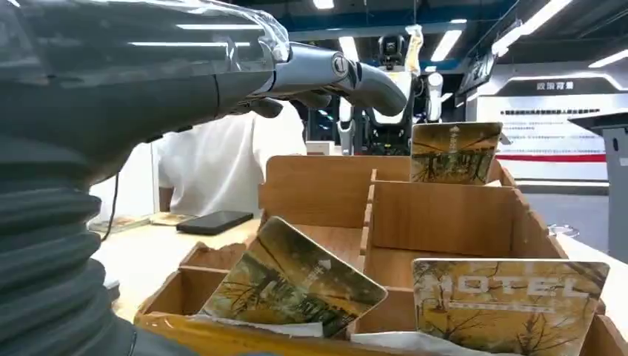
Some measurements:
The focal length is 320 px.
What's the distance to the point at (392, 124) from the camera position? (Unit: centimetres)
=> 199.1 centimetres
